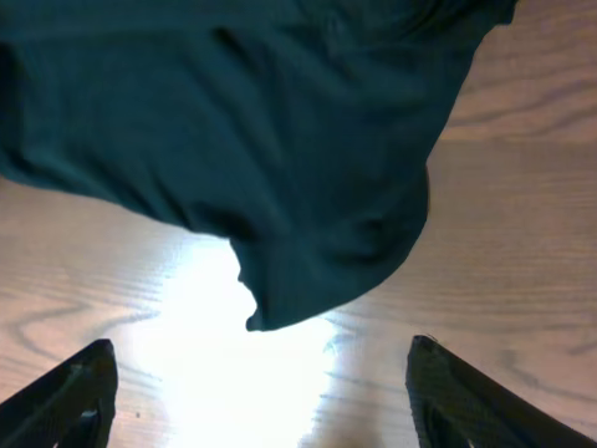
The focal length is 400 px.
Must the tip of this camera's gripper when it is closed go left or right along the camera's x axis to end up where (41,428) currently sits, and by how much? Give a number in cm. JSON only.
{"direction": "left", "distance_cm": 3.2}

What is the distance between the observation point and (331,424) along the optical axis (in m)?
0.404

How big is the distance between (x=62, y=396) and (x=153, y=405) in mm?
407

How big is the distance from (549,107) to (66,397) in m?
0.378

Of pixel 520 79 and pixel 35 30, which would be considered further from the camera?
pixel 35 30

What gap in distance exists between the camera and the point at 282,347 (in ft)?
1.293

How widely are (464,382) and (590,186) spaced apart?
341 mm

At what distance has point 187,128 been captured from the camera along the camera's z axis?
0.363 m

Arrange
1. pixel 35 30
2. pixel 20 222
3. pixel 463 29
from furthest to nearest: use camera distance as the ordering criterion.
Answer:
pixel 20 222
pixel 35 30
pixel 463 29

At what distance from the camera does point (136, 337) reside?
0.408 metres

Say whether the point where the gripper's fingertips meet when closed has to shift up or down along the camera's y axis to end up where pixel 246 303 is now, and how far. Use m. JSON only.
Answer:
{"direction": "down", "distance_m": 0.042}

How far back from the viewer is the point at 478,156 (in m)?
0.347

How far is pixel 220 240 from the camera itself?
380mm

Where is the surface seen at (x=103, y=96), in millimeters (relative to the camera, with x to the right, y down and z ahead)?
(-184, -121, 364)

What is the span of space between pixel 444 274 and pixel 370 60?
19.4 cm

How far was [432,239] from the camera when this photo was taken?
0.363 metres

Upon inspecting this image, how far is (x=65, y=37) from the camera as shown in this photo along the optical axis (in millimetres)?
357

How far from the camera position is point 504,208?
0.352m

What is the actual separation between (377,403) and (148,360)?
235mm

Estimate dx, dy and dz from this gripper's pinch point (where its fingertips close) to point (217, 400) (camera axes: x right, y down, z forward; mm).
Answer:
(-75, 148, 317)

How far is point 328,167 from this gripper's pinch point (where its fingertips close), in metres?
0.277

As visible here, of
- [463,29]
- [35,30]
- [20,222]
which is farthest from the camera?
[20,222]

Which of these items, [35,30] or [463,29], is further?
[35,30]

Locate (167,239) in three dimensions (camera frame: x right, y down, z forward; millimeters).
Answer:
(-129, 15, 385)

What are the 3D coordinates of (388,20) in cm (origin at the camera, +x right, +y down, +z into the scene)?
(7.1, -16.2, 32.8)

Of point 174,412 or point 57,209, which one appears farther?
point 174,412

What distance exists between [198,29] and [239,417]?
1.240ft
